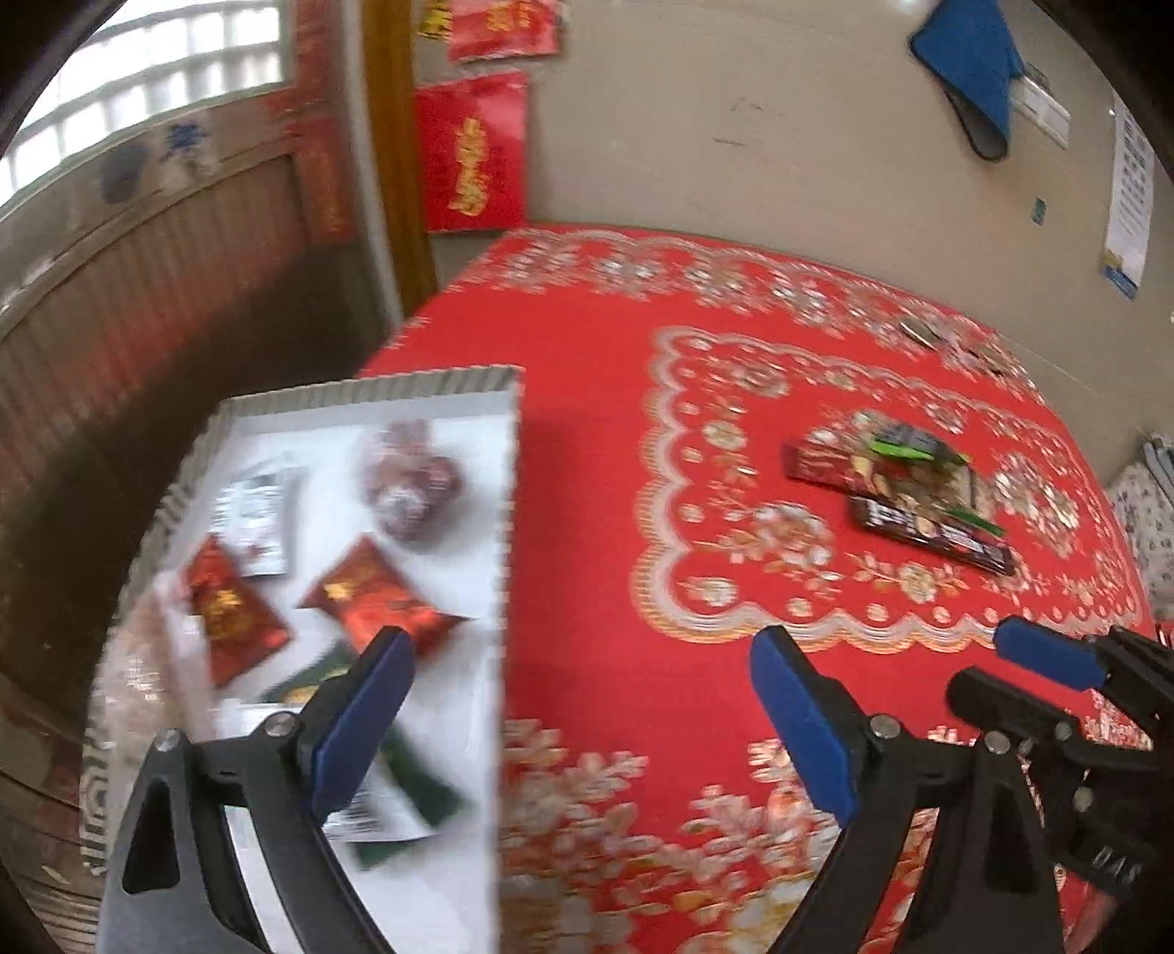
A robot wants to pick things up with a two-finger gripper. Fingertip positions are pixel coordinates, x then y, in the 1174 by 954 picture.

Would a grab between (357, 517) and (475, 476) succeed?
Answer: Yes

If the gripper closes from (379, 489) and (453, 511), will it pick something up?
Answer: No

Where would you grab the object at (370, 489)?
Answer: [[382, 561], [442, 435]]

